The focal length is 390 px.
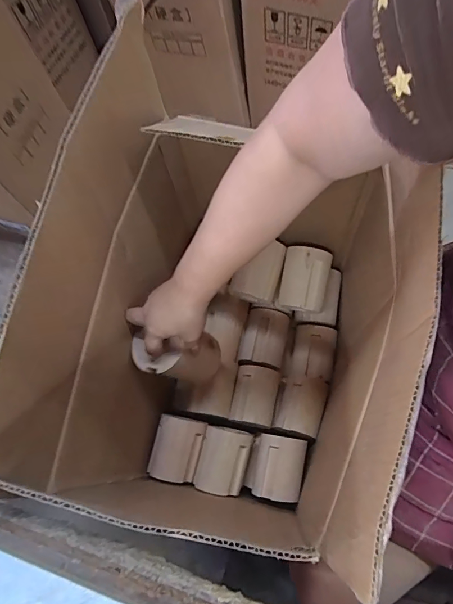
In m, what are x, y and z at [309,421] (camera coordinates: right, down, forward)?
(0.150, 0.216, 0.631)

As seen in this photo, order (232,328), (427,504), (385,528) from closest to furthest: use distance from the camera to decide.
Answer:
(385,528), (427,504), (232,328)

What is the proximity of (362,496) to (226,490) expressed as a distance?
1.228ft

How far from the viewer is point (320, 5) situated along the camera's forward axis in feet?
2.78

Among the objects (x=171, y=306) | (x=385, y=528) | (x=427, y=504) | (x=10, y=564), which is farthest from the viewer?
(x=171, y=306)

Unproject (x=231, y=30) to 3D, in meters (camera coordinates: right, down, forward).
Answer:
(0.030, -0.593, 1.004)

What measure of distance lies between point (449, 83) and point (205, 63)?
40.07 inches

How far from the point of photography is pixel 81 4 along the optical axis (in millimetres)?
1212

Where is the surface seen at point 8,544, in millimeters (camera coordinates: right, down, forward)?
(-143, 167, 257)

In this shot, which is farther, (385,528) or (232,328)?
(232,328)

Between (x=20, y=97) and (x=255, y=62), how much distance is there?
505 millimetres

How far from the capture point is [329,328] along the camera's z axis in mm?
694

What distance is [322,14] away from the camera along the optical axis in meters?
0.86

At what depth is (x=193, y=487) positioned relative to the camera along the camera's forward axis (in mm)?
596

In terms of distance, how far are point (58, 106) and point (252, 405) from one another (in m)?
0.79

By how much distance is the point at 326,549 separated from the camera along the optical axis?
0.29 metres

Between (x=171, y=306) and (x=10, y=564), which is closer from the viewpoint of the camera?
(x=10, y=564)

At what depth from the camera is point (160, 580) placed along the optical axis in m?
0.26

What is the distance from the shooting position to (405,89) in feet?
0.66

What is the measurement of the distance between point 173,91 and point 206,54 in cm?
12.7

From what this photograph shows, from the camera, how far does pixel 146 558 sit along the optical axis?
0.919ft

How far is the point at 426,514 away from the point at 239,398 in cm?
37.6

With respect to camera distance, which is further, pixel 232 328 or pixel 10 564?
pixel 232 328
